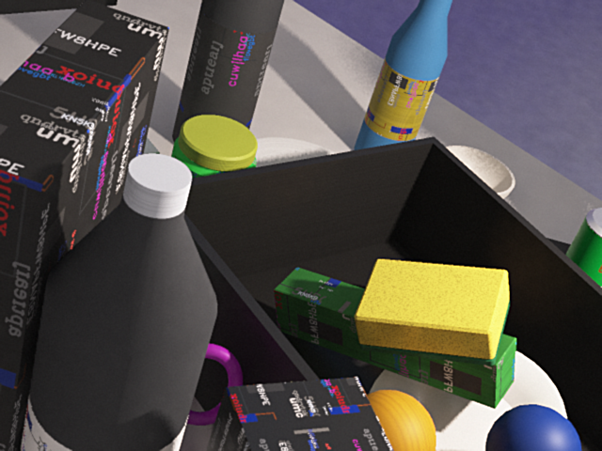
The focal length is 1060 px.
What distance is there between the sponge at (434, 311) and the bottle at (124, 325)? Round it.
They're about 32 centimeters apart.

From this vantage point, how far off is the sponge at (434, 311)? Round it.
Looks like 77 centimeters.

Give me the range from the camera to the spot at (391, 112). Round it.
Depth: 111 centimeters.

